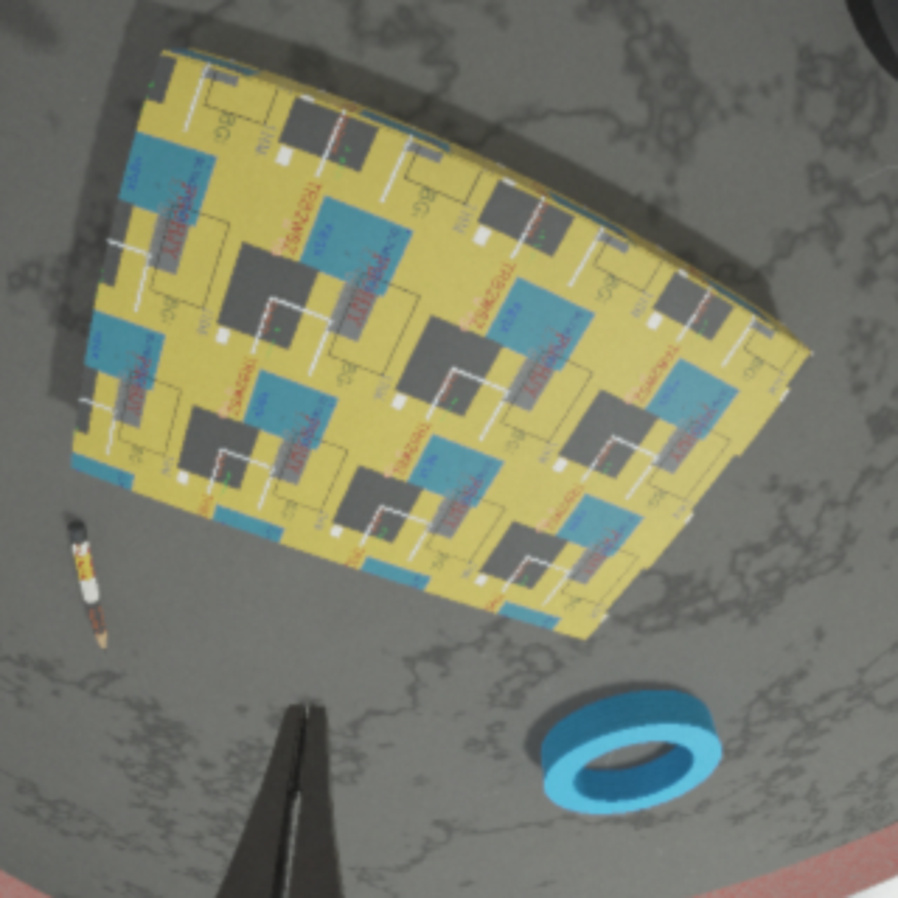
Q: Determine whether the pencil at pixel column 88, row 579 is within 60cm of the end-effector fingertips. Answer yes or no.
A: Yes.
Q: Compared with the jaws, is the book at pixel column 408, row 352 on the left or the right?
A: Right.
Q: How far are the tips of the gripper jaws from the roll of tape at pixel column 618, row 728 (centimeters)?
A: 27.9cm.
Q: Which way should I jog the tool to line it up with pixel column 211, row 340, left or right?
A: Left.
